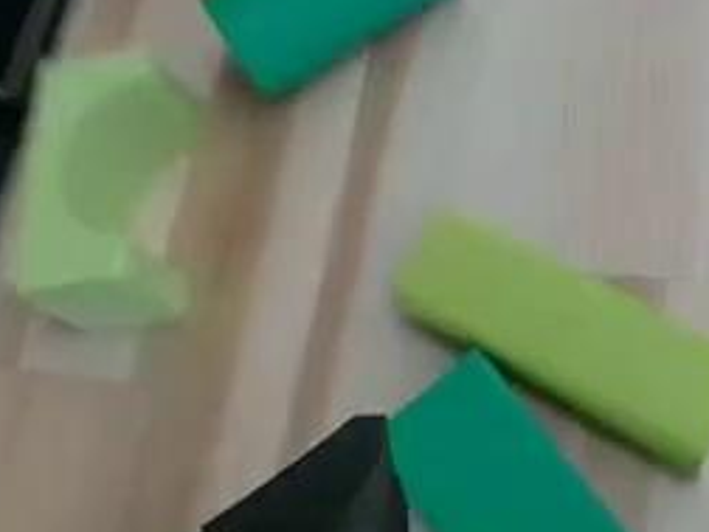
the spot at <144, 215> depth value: 0.245 metres.
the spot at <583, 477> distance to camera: 0.183 metres.
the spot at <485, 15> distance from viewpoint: 0.235 metres.
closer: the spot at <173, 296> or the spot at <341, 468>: The spot at <341, 468>.
